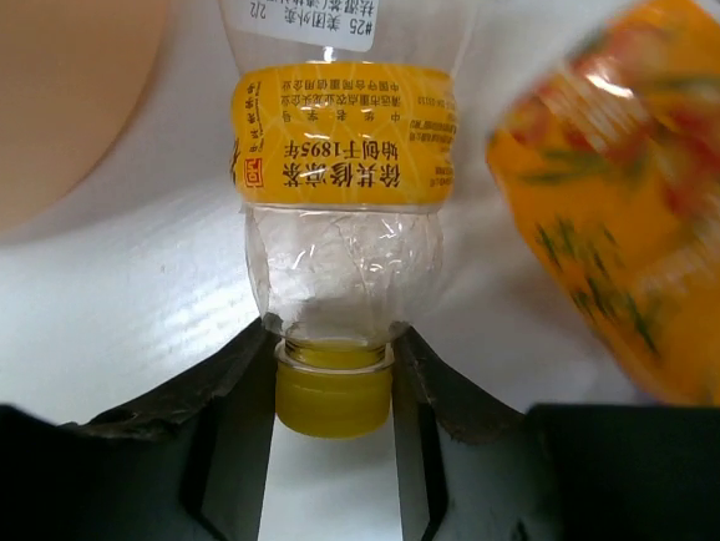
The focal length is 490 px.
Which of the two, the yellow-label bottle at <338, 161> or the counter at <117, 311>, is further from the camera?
counter

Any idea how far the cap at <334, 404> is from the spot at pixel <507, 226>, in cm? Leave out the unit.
7.7

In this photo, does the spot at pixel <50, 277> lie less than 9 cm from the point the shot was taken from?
No.

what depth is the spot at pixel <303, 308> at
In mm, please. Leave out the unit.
119

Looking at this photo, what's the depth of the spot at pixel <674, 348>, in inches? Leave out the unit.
3.8

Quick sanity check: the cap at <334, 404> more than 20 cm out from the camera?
No.

